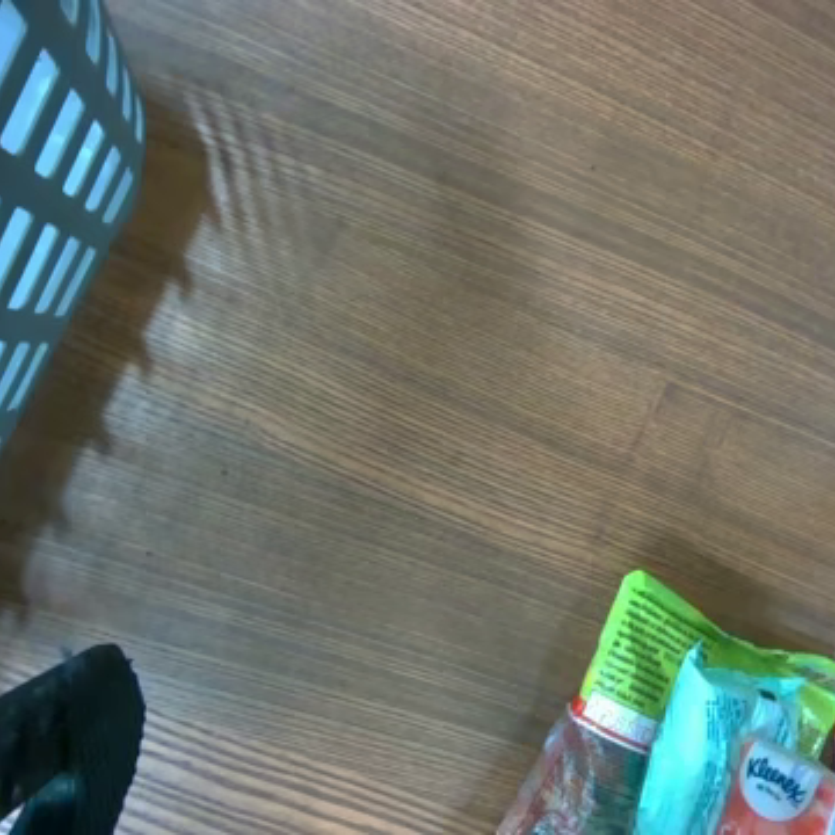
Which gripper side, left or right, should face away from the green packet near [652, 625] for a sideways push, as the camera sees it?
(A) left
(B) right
A
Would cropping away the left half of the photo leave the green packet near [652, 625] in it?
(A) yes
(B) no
A
